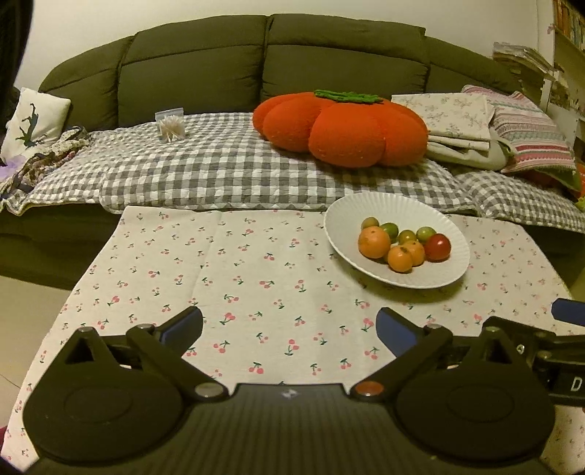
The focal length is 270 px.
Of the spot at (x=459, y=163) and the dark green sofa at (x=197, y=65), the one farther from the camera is the dark green sofa at (x=197, y=65).
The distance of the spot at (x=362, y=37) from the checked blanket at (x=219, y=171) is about 74 cm.
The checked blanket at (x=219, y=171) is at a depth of 44 cm.
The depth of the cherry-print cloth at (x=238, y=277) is 33 cm.
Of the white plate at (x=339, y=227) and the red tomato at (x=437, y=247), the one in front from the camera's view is the red tomato.
